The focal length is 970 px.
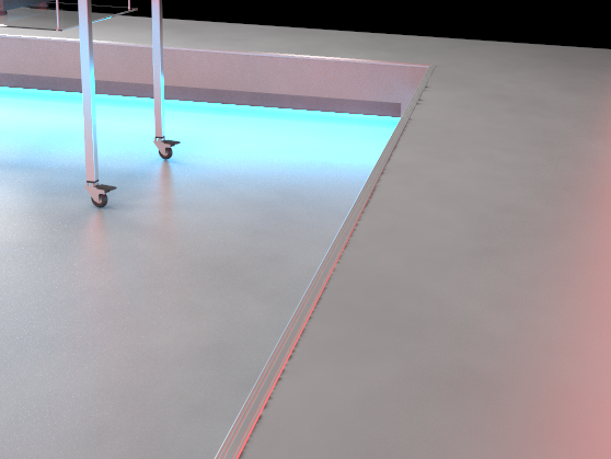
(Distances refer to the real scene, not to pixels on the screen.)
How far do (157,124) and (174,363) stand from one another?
1.46 meters

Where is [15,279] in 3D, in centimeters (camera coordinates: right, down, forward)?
(-64, 11, 224)

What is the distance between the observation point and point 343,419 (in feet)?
3.90

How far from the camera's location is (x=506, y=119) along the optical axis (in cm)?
279

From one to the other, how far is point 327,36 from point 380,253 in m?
2.69

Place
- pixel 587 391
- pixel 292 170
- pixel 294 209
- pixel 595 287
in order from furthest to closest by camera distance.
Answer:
pixel 292 170 → pixel 294 209 → pixel 595 287 → pixel 587 391

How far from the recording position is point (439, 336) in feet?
4.62

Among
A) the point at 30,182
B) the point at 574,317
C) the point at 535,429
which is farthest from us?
the point at 30,182

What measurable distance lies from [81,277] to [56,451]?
0.73 meters

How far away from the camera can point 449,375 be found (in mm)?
1296

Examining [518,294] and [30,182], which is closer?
[518,294]

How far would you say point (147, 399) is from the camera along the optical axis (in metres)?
1.74

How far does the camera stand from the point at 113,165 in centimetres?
313

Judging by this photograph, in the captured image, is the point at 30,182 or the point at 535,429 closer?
the point at 535,429

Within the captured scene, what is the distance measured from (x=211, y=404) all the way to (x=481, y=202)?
28.1 inches

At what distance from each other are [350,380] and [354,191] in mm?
1687

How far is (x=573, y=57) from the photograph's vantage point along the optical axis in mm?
3963

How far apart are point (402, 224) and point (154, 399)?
1.85 ft

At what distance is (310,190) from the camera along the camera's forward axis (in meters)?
2.94

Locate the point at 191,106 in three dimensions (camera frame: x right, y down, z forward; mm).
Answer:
(-460, -497, 3982)

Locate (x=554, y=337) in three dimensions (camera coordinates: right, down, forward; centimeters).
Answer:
(37, 16, 141)

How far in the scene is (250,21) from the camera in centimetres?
454

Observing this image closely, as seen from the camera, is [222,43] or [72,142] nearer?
[72,142]
